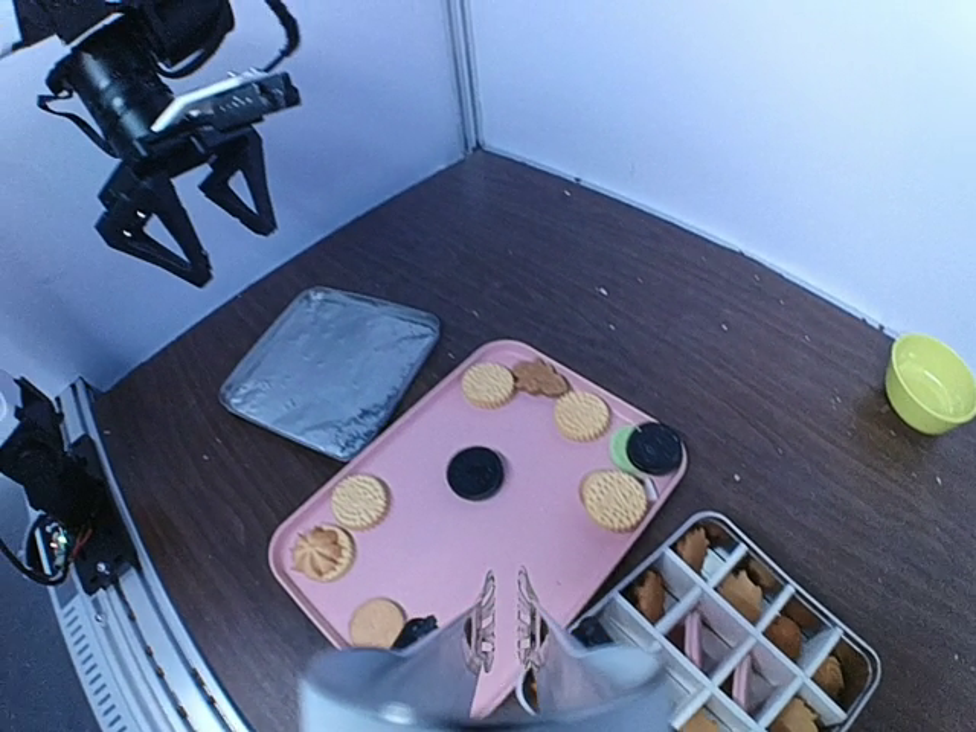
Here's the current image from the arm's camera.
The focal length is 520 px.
To slide the white divided box at (763, 641) toward the centre of the photo, which side of it should you push on, right or left?
Right.
Suppose the cookies was the goal and the gripper had been traveling to the right as the camera sees it. Has it overshot or stopped short?
Overshot.
After a horizontal flip of this photo, the cookies would be on which side of the gripper: left or right?
Right.
